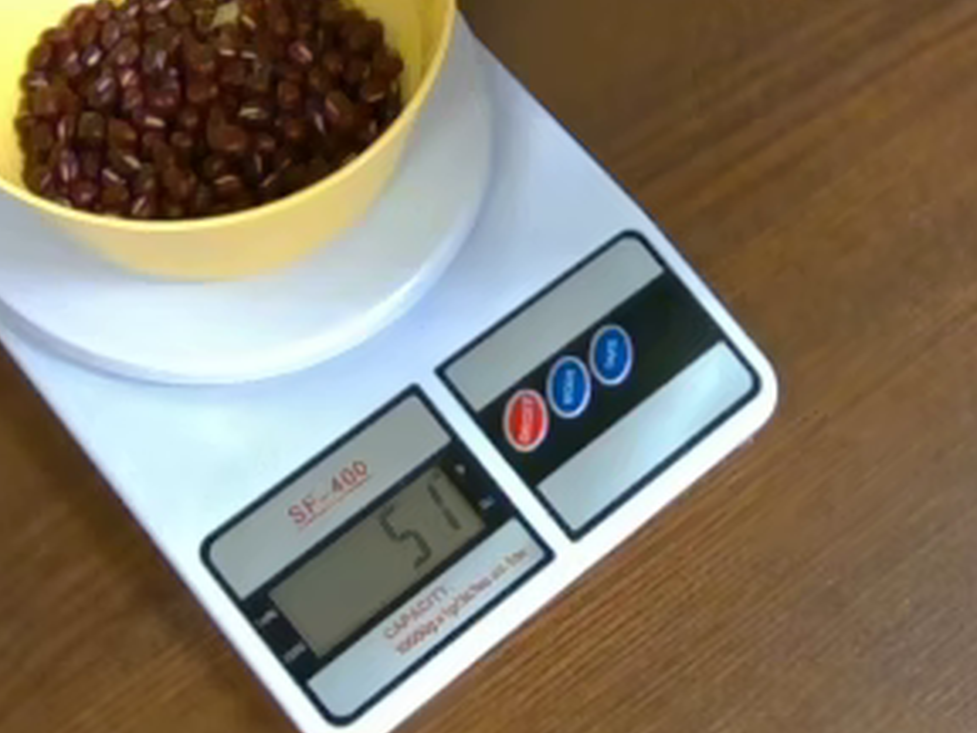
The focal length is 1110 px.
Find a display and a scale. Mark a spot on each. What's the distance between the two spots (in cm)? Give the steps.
Display: at (418, 527), depth ~ 27.1 cm
Scale: at (388, 425), depth ~ 27.4 cm
Difference in the image plane ~ 2.6 cm
Depth difference = 27.4 - 27.1 = 0.3 cm
Distance = sqrt(difference in the image plane**2 + depth difference**2) = sqrt(2.6**2 + 0.3**2) = 2.6 cm
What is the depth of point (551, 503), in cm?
27.6
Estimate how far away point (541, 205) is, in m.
0.293
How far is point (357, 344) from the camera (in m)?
0.273
